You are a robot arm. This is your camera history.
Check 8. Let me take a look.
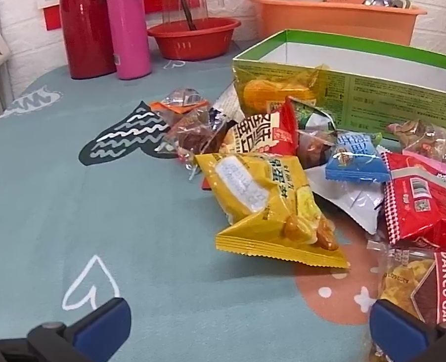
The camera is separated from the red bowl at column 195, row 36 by 24.5 inches.
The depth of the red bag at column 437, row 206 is 8.3 inches.
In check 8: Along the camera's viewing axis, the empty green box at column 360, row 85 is 14.0 inches out.
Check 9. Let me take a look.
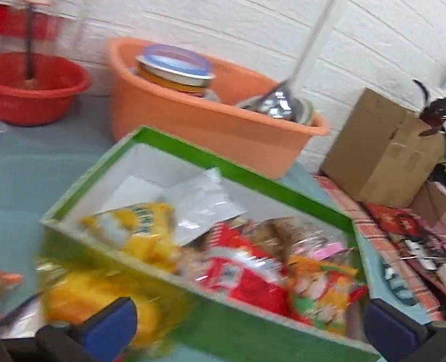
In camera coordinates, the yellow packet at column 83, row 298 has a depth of 8.3 inches.
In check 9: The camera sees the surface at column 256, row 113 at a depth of 17.3 inches.
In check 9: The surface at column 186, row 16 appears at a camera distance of 23.4 inches.
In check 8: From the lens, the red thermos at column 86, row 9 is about 23.4 inches away.
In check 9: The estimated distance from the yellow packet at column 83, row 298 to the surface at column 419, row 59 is 37.7 inches.
